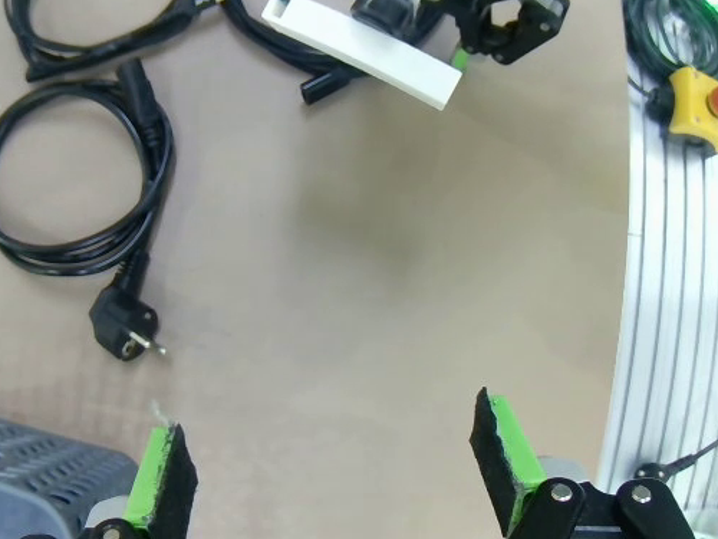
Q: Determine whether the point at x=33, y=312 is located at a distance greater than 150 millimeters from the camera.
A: yes
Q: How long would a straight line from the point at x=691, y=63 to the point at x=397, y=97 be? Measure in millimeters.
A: Roughly 439 millimeters in a straight line.
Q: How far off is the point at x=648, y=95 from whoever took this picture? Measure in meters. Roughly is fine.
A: Roughly 0.50 meters.
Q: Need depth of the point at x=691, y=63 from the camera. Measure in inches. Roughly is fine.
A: About 20 inches.
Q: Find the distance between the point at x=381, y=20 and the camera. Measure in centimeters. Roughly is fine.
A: I'd say 17 centimeters.
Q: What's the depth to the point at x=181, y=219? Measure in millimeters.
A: Depth: 322 millimeters.
